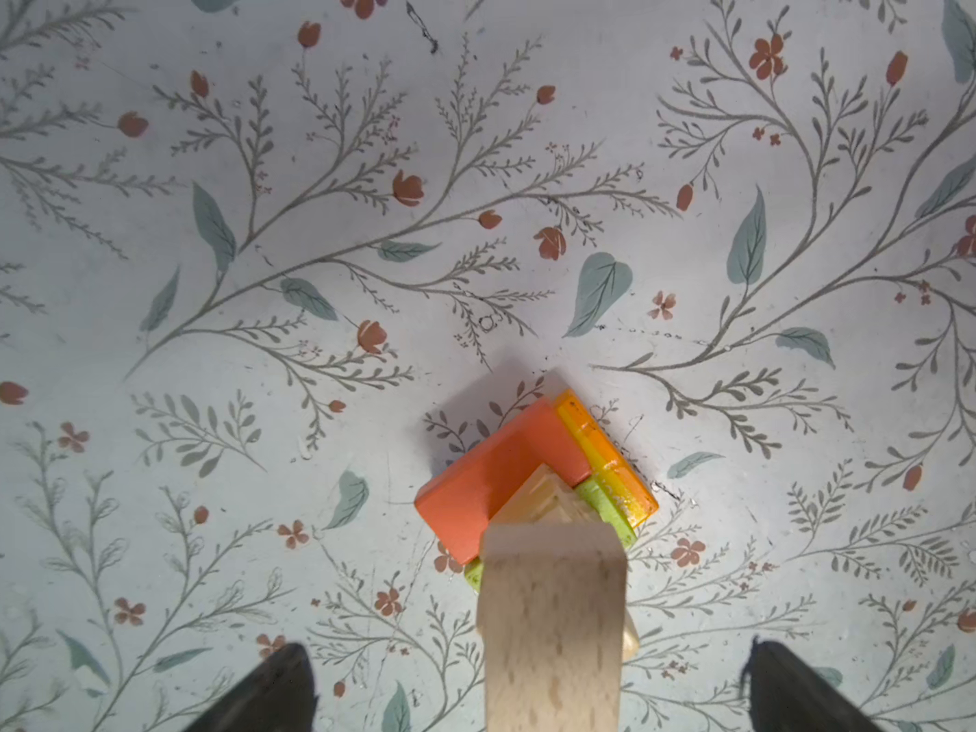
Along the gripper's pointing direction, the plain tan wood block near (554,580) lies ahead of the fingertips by 0.007 m.
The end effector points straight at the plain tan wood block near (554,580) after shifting 0.005 m to the right and 0.017 m up.
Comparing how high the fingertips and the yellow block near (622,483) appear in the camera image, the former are lower.
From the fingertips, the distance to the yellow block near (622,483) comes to 0.098 m.
